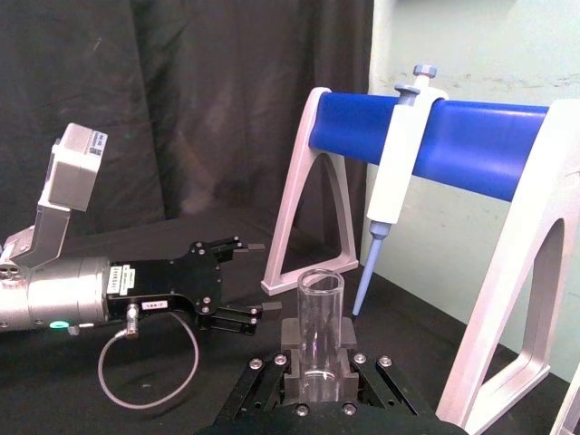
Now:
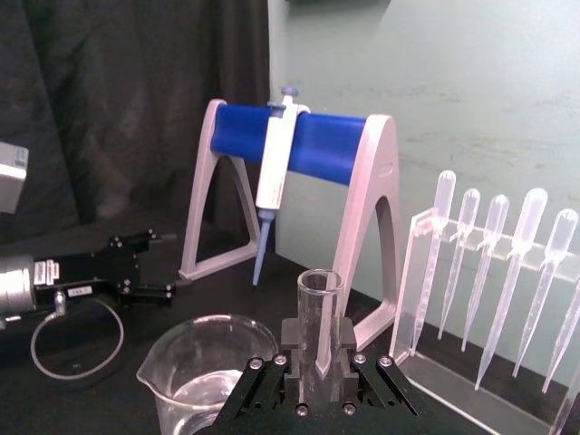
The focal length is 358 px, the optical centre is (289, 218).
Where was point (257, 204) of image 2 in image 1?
[369, 215]
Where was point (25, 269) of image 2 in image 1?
[99, 274]
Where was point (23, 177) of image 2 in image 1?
[95, 168]
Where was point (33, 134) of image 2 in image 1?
[127, 125]
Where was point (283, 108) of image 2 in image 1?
[416, 92]
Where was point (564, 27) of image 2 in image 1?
out of view
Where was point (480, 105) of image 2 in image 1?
out of view
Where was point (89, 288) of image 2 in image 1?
[164, 302]
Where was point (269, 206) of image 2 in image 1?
[385, 219]
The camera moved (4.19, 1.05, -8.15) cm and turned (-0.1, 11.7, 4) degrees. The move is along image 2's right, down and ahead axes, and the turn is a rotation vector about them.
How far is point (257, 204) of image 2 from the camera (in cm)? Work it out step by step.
Same point in image 1: (369, 215)
Lens distortion: small
Without the rotation = (369, 215) rotated by (0.1, -11.7, -4) degrees = (294, 212)
Shift in x = 294 - 257 = 37 px
Pixels from centre = 294 - 289 = 5 px
Depth = (focal length · move right - pixels from centre · move ahead) / shift = (358 · 4.19 - 5 · (-8.15)) / 37 = (1500.02 - (-40.75)) / 37 = 1540.77 / 37 = 41.6 cm
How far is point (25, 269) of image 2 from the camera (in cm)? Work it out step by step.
Same point in image 1: (99, 274)
Lens distortion: small
Without the rotation = (99, 274) rotated by (0.1, -11.7, -4) degrees = (-2, 299)
Shift in y = 299 - 269 = 30 px
Pixels from centre = 299 - 218 = 81 px
Depth = (focal length · move down - pixels from centre · move ahead) / shift = (358 · 1.05 - 81 · (-8.15)) / 30 = (375.9 - (-660.15)) / 30 = 1036.05 / 30 = 34.5 cm
